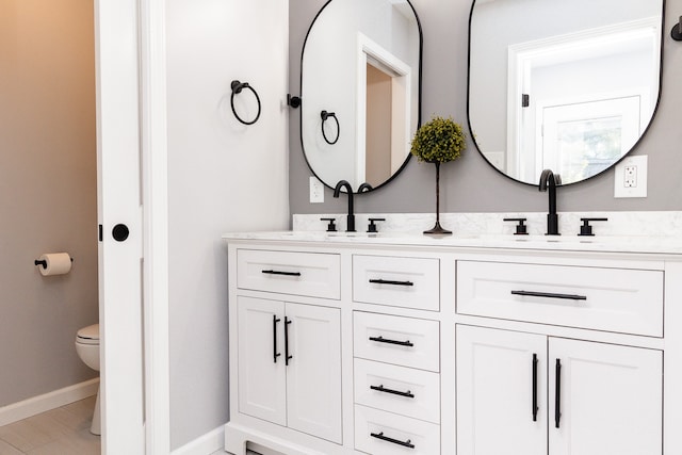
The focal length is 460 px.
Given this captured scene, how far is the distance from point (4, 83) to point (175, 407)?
5.66 ft

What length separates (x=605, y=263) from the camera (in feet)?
3.79

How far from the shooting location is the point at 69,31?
8.03ft

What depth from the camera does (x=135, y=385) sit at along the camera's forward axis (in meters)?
1.66

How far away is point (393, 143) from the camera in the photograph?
199cm

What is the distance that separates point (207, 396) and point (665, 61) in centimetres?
203

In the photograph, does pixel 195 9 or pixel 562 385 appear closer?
pixel 562 385

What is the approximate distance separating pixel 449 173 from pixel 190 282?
1117mm

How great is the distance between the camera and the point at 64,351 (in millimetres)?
2434

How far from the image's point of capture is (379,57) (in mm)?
2021

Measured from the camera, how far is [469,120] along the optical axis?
181cm

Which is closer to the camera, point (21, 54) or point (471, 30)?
point (471, 30)

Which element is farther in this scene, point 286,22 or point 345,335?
point 286,22

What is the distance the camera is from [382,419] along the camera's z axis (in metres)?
1.51

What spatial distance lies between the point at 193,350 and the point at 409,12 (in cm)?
165

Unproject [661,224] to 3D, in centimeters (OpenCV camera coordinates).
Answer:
(102, -1, 148)

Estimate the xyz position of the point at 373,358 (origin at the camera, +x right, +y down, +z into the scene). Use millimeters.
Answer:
(107, 432, 1529)

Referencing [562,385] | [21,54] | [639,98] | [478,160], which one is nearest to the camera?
[562,385]

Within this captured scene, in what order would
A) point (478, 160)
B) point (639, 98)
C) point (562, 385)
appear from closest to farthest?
point (562, 385)
point (639, 98)
point (478, 160)

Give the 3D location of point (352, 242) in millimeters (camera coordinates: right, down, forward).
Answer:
(37, 50, 1547)

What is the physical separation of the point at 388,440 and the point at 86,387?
6.07 ft

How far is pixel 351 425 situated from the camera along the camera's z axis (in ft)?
5.15

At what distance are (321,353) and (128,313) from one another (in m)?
0.69
